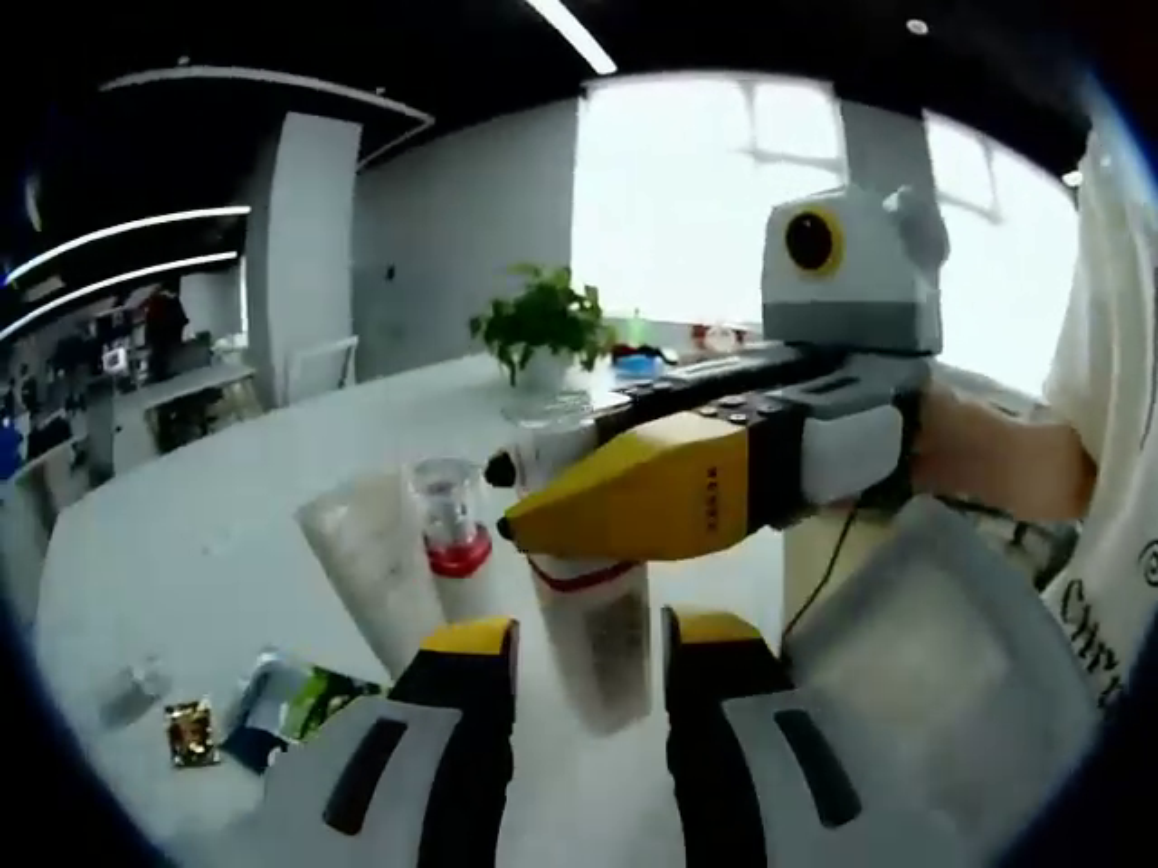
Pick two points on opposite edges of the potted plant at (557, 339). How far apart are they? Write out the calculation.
Real span ≈ 30.3 cm
Endpoints: (506, 298), (592, 367)
Span in pixels = √((592 - 506)² + (367 - 298)²) = 110 px
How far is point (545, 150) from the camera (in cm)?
217.8
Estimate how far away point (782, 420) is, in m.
0.074
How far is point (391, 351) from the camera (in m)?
3.108
